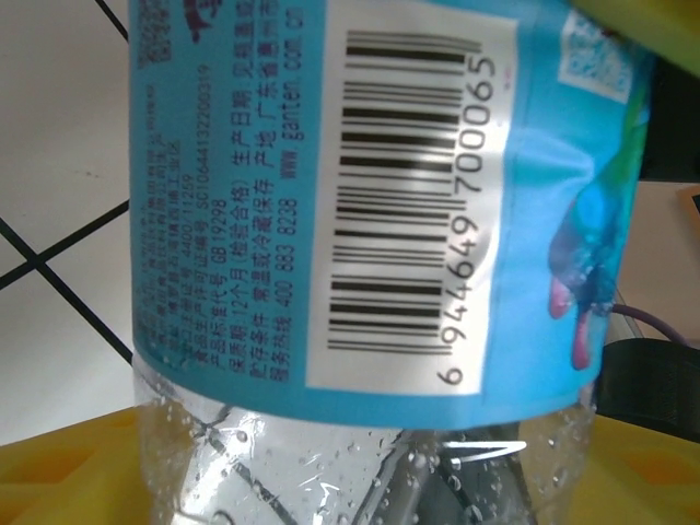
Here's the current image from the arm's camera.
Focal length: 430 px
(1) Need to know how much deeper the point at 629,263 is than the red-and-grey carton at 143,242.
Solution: Not in this picture.
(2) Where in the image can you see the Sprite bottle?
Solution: Not in view.
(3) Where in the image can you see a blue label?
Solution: 362,219
